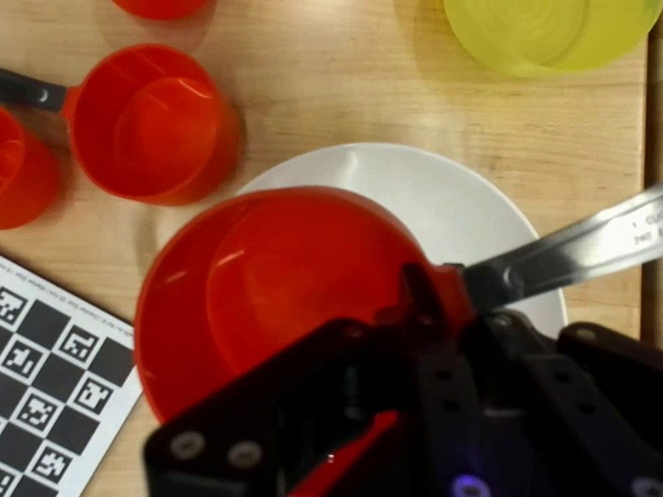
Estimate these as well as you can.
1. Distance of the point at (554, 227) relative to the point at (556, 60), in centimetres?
approximately 9.9 cm
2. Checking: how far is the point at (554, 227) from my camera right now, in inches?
approximately 11.9 in
